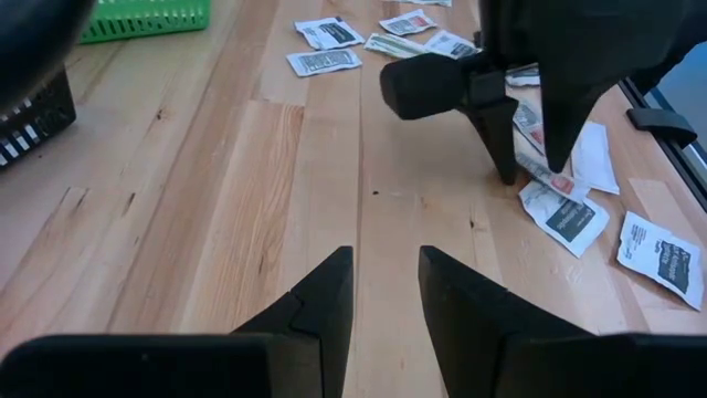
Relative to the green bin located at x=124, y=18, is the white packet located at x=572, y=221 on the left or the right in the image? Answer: Right.
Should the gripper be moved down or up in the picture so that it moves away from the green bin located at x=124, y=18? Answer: Down.
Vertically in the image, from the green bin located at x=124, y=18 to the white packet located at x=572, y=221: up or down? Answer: Down.
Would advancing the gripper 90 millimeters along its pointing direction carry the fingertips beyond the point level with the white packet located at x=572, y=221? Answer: No.
